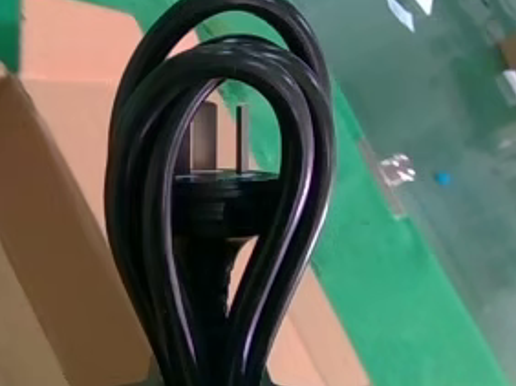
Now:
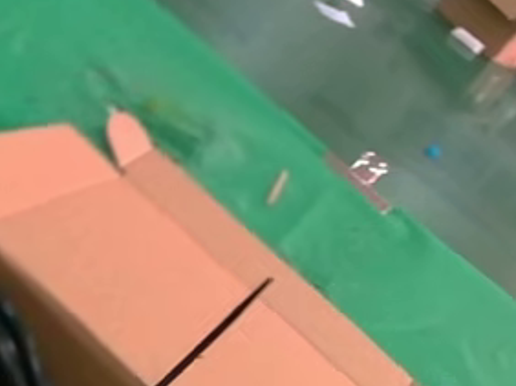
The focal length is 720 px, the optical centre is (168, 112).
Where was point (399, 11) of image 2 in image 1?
[461, 33]
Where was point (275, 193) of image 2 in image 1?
hidden
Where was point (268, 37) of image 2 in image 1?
[327, 10]
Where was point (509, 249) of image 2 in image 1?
[475, 295]
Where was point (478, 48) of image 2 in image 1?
out of view
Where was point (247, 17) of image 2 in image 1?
out of view
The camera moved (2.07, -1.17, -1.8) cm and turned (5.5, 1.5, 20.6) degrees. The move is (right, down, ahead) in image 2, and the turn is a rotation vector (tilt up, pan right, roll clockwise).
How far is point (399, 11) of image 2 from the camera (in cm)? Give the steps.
Match in image 1: (461, 33)
Lens distortion: small
Corrected for the turn = (461, 33) rotated by (-5.5, -1.5, -20.6) degrees = (403, 9)
Disparity in x = 403 - 399 = 4 px, too small to triangulate
Depth by eye: about 392.9 cm
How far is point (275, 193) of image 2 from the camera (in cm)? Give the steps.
Match in image 1: hidden, so can't triangulate
Depth by eye: about 56.7 cm
